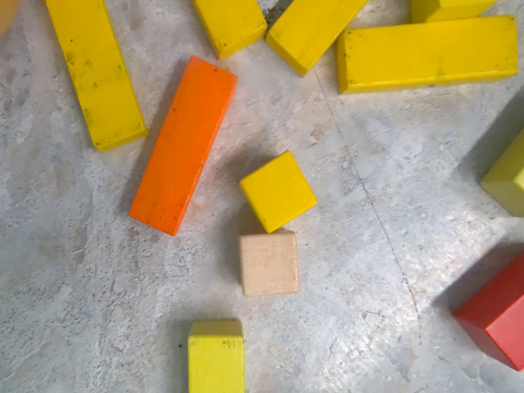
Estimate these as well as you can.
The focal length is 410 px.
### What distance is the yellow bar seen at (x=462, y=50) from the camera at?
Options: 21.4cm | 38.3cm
21.4cm

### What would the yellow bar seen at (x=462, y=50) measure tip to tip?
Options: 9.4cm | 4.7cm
9.4cm

